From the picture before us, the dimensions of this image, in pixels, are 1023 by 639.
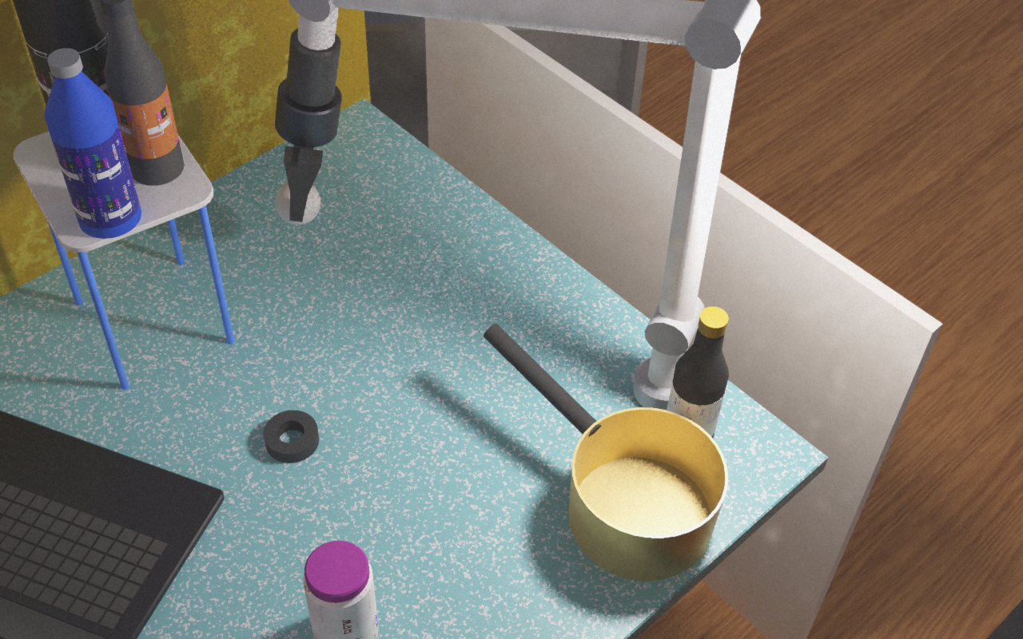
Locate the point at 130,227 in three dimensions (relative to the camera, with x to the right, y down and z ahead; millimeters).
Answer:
(-408, -99, 1390)

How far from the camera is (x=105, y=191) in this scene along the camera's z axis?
1336 millimetres

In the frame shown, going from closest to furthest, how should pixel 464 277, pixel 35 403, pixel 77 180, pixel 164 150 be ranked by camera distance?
pixel 77 180 → pixel 164 150 → pixel 35 403 → pixel 464 277

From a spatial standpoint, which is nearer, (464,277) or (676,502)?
(676,502)

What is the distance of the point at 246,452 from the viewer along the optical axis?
5.004 feet

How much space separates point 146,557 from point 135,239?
1.654 feet

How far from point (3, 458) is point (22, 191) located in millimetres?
333

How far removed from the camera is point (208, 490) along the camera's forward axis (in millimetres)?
1475

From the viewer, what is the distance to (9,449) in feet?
4.937

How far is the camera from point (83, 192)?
133.3 centimetres

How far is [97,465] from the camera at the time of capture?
149.4 cm

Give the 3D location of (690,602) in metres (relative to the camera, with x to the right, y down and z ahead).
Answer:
(0.306, 0.483, 2.211)

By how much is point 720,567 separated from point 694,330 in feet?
2.647

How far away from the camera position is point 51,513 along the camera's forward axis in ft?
4.755

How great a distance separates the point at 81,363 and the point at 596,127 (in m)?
0.746

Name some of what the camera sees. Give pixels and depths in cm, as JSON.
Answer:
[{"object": "jar", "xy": [340, 593], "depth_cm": 125.7}]

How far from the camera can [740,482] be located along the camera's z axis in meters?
1.516

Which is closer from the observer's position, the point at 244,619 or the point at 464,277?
the point at 244,619
